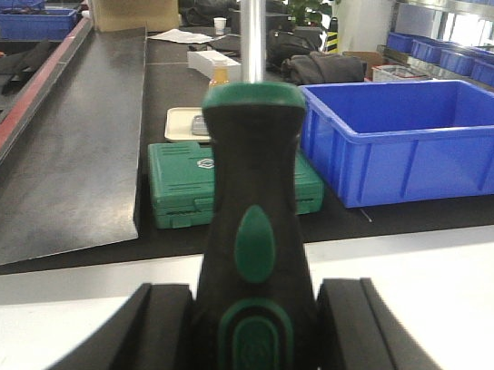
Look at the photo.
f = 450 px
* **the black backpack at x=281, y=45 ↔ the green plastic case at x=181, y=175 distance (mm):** 1277
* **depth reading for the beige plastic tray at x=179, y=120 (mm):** 1341
